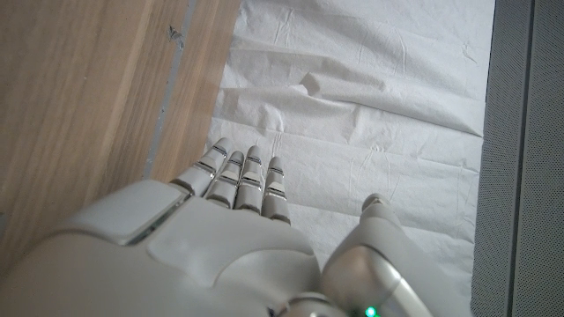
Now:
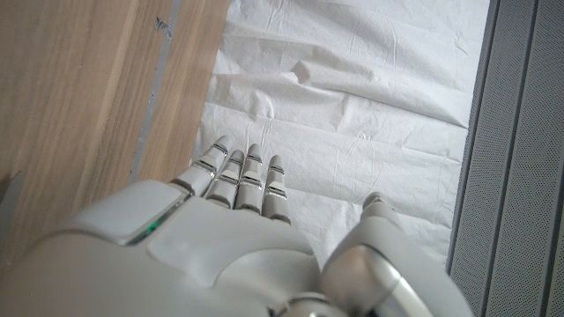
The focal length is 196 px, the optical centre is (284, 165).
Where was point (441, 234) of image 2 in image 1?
[463, 250]
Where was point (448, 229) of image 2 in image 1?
[471, 244]
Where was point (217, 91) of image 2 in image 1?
[224, 105]
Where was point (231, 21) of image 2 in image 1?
[237, 35]
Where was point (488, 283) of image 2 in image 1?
[511, 299]
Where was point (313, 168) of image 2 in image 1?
[326, 183]
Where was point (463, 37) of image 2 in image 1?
[470, 46]
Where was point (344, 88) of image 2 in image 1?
[355, 99]
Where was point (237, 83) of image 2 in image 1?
[245, 96]
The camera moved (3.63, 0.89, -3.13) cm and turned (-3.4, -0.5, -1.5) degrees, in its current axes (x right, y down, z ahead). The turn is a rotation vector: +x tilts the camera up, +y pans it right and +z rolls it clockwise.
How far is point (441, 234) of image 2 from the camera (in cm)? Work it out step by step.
In image 1: (463, 250)
Lens distortion: small, but non-square pixels can throw off triangulation
Depth ≈ 64.0 cm
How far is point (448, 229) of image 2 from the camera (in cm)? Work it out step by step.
In image 1: (471, 244)
Lens distortion: small
Corrected for the turn = (471, 244) rotated by (3.4, 0.5, 1.5) degrees = (468, 236)
Disparity in x = 468 − 448 = 20 px
Pixels from centre = 468 − 284 = 184 px
Depth = (focal length × move right − pixels from centre × move ahead) ÷ disparity = (196 × 3.63 − 184 × (-3.13)) ÷ 20 = (711.48 − (-575.92)) ÷ 20 = 1287.4 ÷ 20 = 64.4 cm
